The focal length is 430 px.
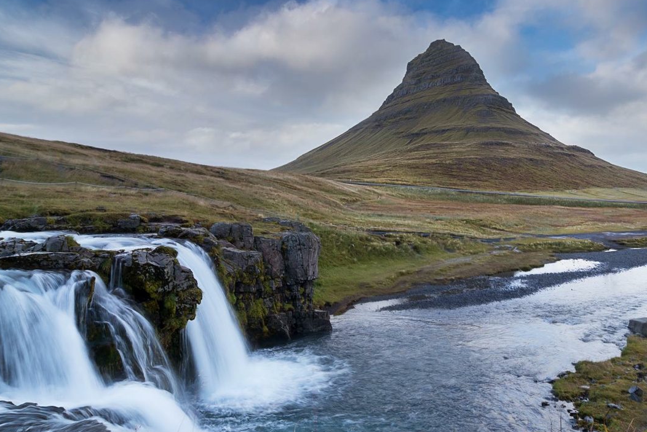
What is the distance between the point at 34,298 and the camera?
19700mm

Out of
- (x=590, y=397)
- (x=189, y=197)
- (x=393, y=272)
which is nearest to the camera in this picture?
(x=590, y=397)

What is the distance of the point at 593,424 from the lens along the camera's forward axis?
14.2 metres

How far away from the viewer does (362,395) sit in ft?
63.2

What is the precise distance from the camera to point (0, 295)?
19185mm

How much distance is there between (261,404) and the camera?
19.9 m

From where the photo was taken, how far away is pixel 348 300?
36.3 m

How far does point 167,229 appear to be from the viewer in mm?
31175

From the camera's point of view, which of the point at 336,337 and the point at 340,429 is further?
the point at 336,337

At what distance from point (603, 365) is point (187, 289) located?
20957 mm

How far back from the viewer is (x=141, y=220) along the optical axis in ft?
111

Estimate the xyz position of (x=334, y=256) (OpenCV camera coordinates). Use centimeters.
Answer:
(157, 440, 4675)

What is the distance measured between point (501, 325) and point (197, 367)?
1879 centimetres

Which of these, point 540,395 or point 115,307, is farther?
point 115,307

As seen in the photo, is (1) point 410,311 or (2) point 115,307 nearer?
(2) point 115,307

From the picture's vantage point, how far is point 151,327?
72.3 ft

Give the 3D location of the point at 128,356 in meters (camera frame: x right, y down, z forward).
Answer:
(-8.05, 6.02, 20.31)

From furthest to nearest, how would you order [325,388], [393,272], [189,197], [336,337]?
[189,197] → [393,272] → [336,337] → [325,388]

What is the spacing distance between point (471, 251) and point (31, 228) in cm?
4527

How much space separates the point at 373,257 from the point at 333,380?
2790cm

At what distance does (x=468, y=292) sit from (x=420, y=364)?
1712cm

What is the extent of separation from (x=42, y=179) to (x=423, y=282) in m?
49.4

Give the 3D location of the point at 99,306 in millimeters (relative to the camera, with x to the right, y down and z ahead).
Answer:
(-9424, 3950, 20841)
